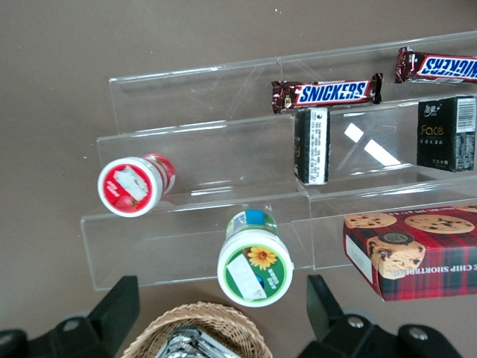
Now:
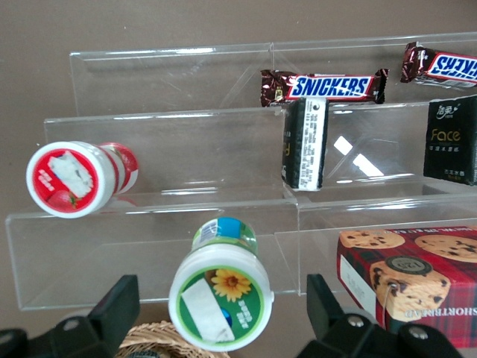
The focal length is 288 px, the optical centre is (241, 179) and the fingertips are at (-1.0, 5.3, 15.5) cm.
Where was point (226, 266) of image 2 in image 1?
[257, 244]
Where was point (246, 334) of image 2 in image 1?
[275, 293]
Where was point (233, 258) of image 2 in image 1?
[262, 238]
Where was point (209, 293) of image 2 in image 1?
[247, 264]
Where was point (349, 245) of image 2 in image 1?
[351, 226]
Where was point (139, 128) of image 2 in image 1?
[173, 140]
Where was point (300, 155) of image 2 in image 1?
[309, 156]
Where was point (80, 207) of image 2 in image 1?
[139, 208]
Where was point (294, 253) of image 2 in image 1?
[308, 236]
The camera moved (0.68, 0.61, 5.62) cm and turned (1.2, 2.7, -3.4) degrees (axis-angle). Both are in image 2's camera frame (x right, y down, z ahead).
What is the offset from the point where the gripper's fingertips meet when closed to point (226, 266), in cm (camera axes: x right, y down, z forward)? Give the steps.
Match in image 1: (257, 244)
Lens distortion: small
Corrected for the turn = (257, 244) rotated by (-1.2, -2.7, 3.4) degrees = (239, 251)
Disparity in y = 251 - 266 = -15 px
Pixels from centre = 251 - 179 = 72 px
Depth = (focal length * move down - pixels from centre * move ahead) / disparity = (288 * 0.61 - 72 * 5.62) / (-15) = (175.68 - 404.64) / (-15) = -228.96 / (-15) = 15.3 cm
Right of the camera = (x - centre x) * depth / focal length = (226 - 241) * 15.3 / 288 = -0.8 cm
Down from the camera = (y - centre y) * depth / focal length = (266 - 179) * 15.3 / 288 = 4.6 cm
From the fingertips = (right, down, depth) - fingertips = (-0.8, 4.6, 15.3) - (-1.0, 5.3, 15.5) = (0.2, -0.7, -0.2) cm
If I closed now, would that point be between the fingertips? yes
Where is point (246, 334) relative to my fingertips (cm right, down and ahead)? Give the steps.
Match in image 1: (275, 293)
Lens distortion: small
Corrected for the turn = (275, 293) rotated by (-1.2, -2.7, 3.4) degrees = (255, 301)
Disparity in y = 301 - 334 = -33 px
Pixels from centre = 301 - 179 = 122 px
Depth = (focal length * move down - pixels from centre * move ahead) / disparity = (288 * 0.61 - 122 * 5.62) / (-33) = (175.68 - 685.64) / (-33) = -509.96 / (-33) = 15.5 cm
Right of the camera = (x - centre x) * depth / focal length = (246 - 241) * 15.5 / 288 = 0.3 cm
Down from the camera = (y - centre y) * depth / focal length = (334 - 179) * 15.5 / 288 = 8.3 cm
From the fingertips = (right, down, depth) - fingertips = (0.3, 8.3, 15.5) - (-1.0, 5.3, 15.5) = (1.3, 3.0, 0.0) cm
If I closed now, would that point be between the fingertips? no
